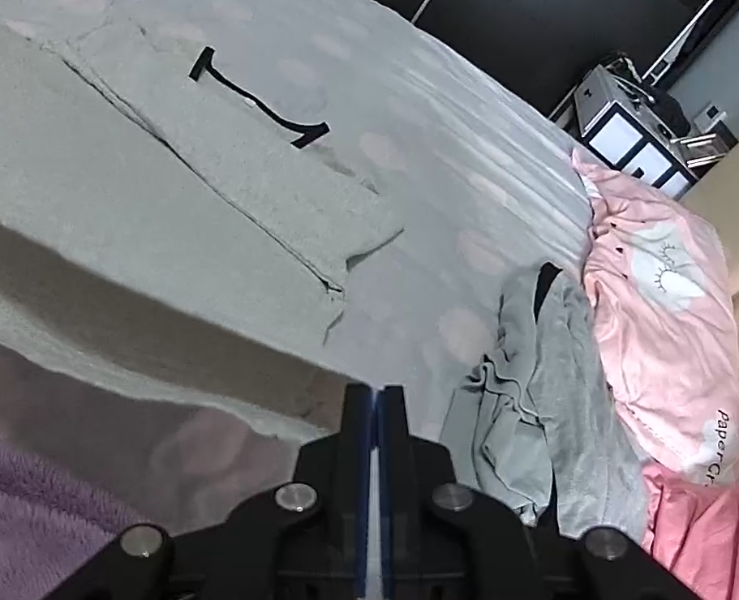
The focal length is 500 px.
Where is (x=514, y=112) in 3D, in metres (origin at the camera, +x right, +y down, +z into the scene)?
(0.322, -0.412, 1.014)

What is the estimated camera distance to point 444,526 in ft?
0.246

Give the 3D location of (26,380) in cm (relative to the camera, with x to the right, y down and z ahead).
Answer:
(-23.6, 6.0, 28.2)

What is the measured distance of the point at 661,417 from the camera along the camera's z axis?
1.905ft

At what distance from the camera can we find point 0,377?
0.272 metres

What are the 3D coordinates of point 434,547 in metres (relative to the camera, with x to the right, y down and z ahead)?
(0.010, 0.040, 0.072)

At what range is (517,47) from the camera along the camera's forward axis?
5.851 ft

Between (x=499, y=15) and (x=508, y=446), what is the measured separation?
6.102 feet

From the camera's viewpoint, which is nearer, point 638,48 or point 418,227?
point 418,227

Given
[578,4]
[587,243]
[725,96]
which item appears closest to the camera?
[587,243]

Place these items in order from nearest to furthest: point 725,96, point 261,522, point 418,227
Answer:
point 261,522 < point 418,227 < point 725,96

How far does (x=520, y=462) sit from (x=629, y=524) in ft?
0.486

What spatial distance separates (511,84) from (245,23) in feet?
4.982

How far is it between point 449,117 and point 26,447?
780mm

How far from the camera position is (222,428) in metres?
0.341

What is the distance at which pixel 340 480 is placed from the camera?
8.5 centimetres

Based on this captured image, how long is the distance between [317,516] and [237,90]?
0.590 meters

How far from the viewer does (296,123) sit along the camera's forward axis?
592 millimetres

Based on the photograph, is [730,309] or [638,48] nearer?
[730,309]

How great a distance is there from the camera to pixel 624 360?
609 mm

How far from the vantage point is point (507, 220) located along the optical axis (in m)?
0.713

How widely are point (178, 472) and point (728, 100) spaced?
1.836 m

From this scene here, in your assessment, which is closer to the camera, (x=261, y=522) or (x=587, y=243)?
(x=261, y=522)
